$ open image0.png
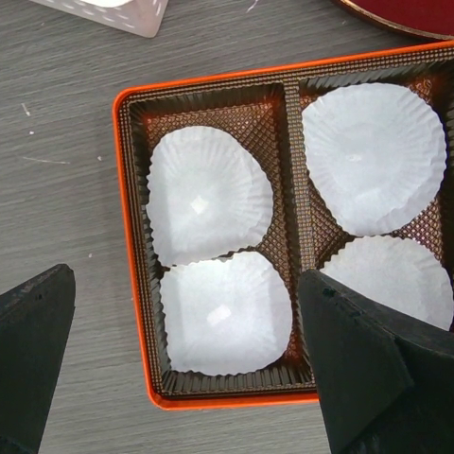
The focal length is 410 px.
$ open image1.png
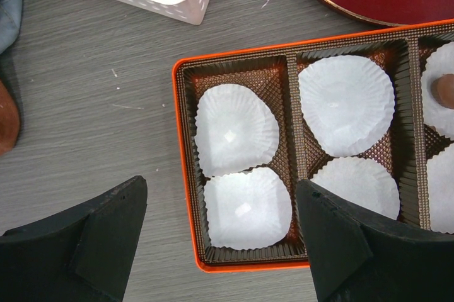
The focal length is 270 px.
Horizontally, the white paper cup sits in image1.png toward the right.
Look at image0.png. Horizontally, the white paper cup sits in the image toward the right.
